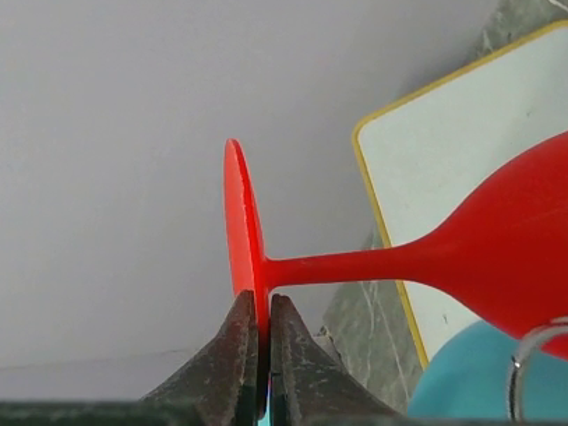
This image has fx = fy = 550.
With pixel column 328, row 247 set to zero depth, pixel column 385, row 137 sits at -20.9 cm.
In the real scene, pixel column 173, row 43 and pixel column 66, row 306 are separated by 32.5 cm, point to point.
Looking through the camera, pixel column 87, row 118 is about 47.8 cm away.
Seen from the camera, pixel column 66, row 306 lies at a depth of 60.8 cm.
